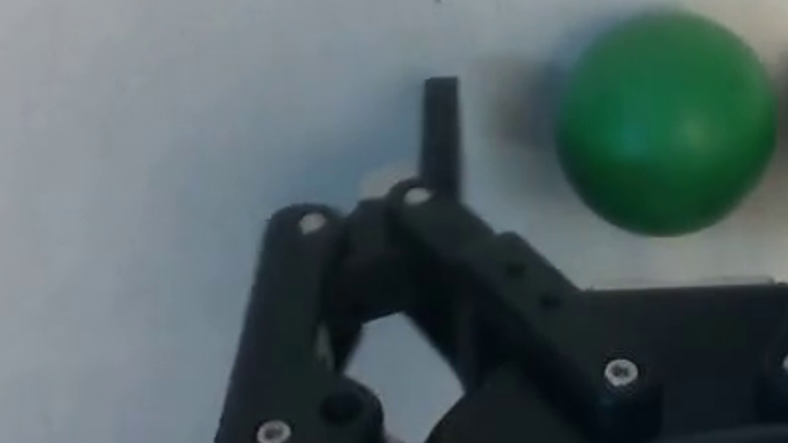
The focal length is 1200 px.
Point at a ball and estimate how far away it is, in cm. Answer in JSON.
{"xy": [664, 123], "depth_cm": 22.1}
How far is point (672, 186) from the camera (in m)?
0.227
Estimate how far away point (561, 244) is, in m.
0.289
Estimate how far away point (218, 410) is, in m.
0.334
